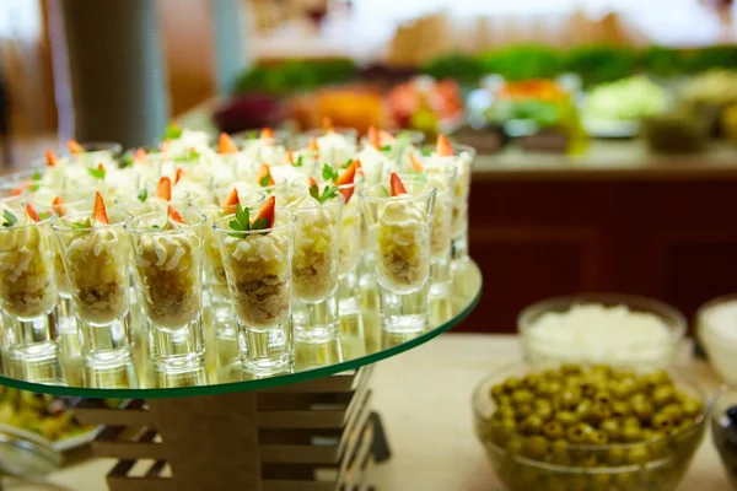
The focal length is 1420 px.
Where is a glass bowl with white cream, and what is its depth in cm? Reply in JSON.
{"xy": [602, 330], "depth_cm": 122.6}
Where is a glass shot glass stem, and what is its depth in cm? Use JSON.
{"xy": [404, 309], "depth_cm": 92.0}
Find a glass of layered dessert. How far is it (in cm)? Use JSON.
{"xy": [98, 282], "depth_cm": 87.2}
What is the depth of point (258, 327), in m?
0.857
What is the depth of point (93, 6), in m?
1.563
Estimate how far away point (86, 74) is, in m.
1.583
